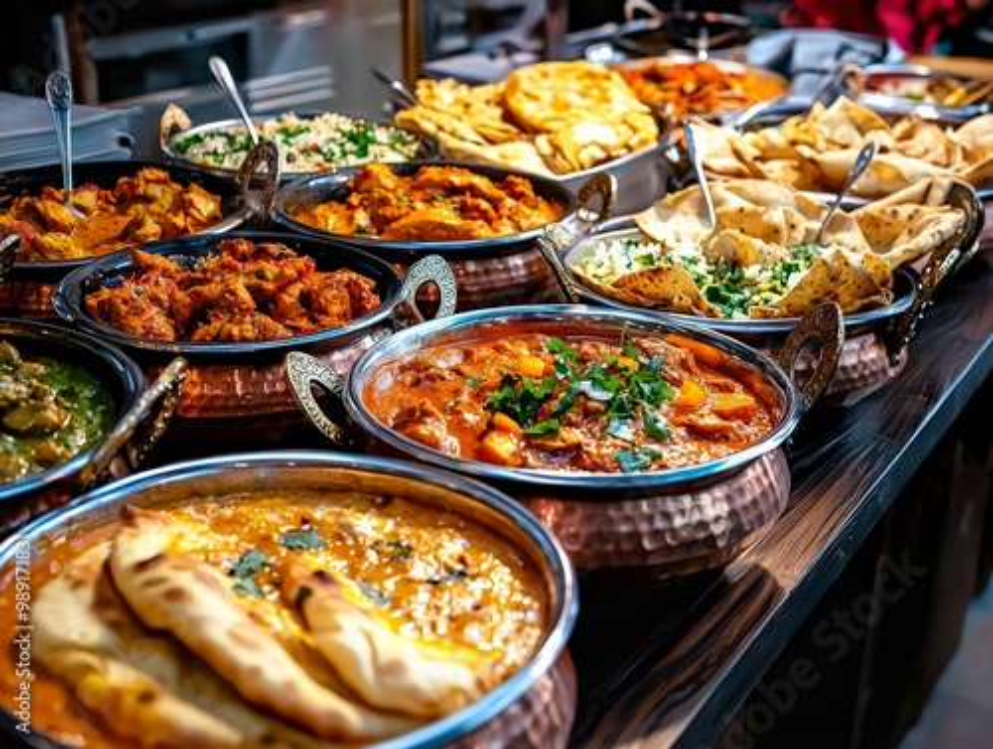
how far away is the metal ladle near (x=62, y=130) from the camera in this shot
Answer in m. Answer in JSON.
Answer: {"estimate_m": 1.46}
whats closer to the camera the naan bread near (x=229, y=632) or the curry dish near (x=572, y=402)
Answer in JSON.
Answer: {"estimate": "naan bread"}
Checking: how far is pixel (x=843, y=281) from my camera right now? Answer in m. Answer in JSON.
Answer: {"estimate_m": 1.33}
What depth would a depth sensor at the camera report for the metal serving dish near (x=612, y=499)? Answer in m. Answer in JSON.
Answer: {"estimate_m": 1.02}
